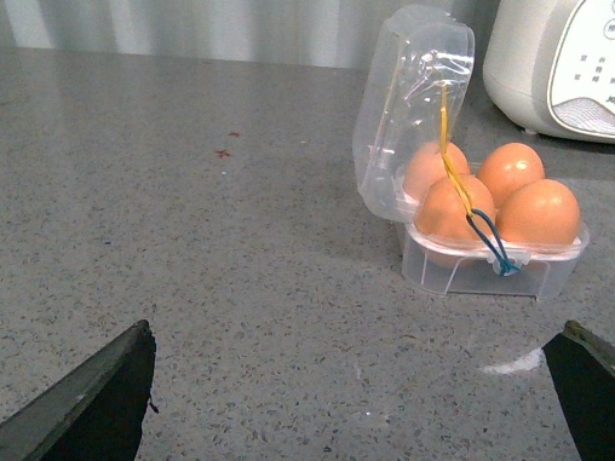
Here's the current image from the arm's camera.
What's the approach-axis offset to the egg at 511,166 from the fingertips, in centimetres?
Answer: 19.5 cm.
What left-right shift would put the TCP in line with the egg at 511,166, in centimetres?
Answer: Right: 11.4 cm.
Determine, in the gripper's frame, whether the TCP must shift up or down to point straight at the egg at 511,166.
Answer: Down.
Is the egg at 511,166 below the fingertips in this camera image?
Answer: No.
